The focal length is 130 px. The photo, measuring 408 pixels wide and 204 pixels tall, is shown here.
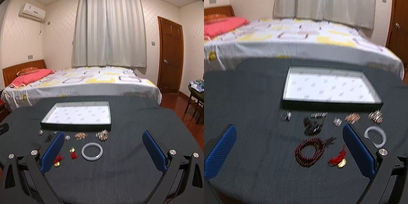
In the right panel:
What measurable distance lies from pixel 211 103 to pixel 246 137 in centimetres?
19.7

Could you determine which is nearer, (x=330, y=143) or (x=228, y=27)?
(x=330, y=143)

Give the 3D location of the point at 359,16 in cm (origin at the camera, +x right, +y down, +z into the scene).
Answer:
(91.6, -132.2, 158.0)

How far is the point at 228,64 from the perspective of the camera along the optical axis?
2.462 feet

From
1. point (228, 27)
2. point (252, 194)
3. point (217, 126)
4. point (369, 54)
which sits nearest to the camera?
point (252, 194)

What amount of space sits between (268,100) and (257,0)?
2.136 metres

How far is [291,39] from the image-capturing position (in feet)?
2.463

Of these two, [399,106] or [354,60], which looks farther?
[354,60]

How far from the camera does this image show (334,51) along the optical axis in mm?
696

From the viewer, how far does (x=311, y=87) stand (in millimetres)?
457

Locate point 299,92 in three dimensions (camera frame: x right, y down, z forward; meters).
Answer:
(-0.020, -0.033, 0.432)

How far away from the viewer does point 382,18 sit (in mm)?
1595

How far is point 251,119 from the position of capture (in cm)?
32.4

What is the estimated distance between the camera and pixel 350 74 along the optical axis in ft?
1.758

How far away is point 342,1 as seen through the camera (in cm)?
145.5

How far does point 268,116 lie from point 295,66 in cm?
26.4

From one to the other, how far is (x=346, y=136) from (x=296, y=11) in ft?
6.804

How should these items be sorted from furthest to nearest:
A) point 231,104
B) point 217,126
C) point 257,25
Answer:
1. point 257,25
2. point 231,104
3. point 217,126

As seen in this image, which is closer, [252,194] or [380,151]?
[380,151]

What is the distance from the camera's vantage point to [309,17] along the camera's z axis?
1.680m

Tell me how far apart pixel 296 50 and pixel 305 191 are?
0.693 metres

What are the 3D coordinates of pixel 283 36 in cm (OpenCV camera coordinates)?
(-15.3, -45.9, 81.4)

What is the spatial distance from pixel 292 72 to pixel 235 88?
0.788 ft
